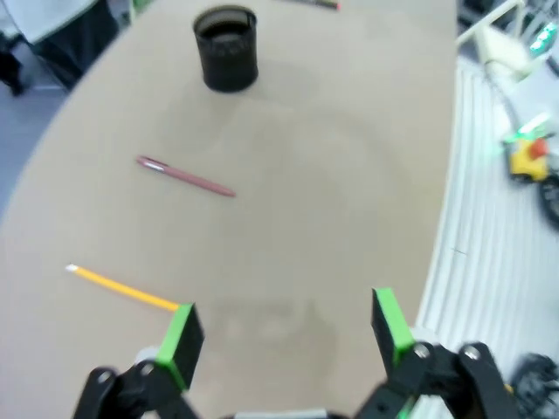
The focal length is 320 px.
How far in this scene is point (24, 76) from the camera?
162.8 cm

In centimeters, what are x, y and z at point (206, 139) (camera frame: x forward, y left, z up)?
(40.5, 9.9, 10.2)

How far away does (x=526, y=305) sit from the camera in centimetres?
48.4

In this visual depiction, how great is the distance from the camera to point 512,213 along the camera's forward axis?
0.54 meters

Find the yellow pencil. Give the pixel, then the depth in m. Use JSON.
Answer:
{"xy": [120, 288], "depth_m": 0.337}

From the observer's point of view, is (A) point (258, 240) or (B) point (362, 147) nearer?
(A) point (258, 240)

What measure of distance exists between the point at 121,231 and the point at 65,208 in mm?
104

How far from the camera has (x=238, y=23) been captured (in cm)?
38.0

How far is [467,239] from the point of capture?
1.704ft

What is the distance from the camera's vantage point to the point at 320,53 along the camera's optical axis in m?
0.46

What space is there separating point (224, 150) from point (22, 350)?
0.41 m

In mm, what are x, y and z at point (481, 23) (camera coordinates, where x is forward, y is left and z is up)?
(865, -760, 729)

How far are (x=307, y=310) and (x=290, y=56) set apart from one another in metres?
0.38

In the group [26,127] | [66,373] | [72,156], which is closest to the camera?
[66,373]

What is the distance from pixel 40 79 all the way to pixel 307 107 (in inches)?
87.90

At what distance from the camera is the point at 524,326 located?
1.553ft

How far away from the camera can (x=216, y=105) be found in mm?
422

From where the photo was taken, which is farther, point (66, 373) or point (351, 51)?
point (351, 51)
